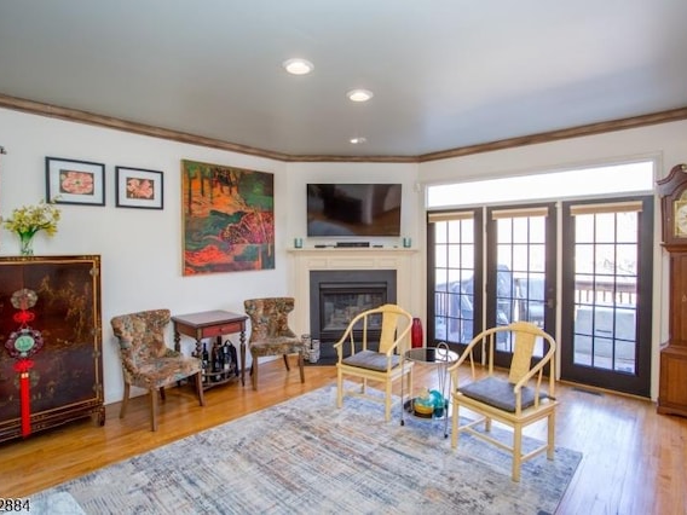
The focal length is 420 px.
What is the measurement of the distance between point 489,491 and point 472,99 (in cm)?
287

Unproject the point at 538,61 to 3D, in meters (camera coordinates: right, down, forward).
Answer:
(1.28, -1.29, 2.71)

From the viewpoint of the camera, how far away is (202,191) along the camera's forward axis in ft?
15.4

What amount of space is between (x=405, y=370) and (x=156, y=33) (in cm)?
310

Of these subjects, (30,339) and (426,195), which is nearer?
(30,339)

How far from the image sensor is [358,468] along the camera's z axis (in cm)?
284

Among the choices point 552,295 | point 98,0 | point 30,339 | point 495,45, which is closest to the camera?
point 98,0

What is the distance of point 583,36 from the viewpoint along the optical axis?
239 cm

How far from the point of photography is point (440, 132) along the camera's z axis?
440cm

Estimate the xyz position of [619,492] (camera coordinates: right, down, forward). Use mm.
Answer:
(1699, 1445, 2529)

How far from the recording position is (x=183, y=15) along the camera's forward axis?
2.20 meters

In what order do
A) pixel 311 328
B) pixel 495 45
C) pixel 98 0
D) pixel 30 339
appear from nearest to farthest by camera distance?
1. pixel 98 0
2. pixel 495 45
3. pixel 30 339
4. pixel 311 328

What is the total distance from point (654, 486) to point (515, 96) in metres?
2.89

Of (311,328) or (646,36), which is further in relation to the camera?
(311,328)

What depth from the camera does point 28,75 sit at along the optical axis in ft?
9.83

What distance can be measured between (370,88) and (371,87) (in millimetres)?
25

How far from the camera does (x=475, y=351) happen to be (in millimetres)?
5200

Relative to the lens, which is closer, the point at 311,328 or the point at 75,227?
the point at 75,227

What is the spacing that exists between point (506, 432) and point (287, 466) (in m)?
1.76

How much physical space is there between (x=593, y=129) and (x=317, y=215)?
3.21 meters

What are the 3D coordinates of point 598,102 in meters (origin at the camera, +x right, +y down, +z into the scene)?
(2.15, -1.31, 3.47)

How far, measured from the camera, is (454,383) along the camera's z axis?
3.06m

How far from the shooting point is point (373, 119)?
3.93 m
